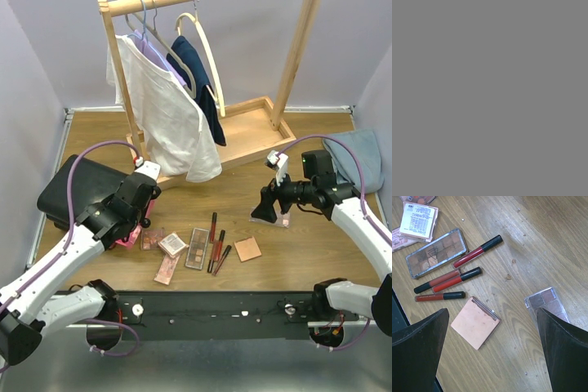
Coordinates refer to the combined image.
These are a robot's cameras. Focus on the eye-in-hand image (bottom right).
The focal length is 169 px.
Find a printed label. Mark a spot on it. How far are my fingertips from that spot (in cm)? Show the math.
Where the fingertips would meet: at (491, 312), depth ≈ 14.9 cm
Printed label: at (419, 221), depth ≈ 32.3 cm
Ahead = object depth - fingertip depth = 32.3 - 14.9 = 17.4 cm
Right of the fingertips ≈ -14.9 cm
Down from the fingertips ≈ -15.3 cm
Distance = √(ahead² + right² + down²) = √(17.4² + (-14.9)² + (-15.3)²) = 27.5 cm
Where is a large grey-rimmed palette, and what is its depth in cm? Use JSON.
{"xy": [437, 252], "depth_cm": 32.0}
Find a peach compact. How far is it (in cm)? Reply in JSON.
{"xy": [475, 322], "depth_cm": 28.9}
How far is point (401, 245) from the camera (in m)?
0.345
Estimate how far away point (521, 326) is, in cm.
27.9
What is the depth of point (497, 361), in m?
0.286
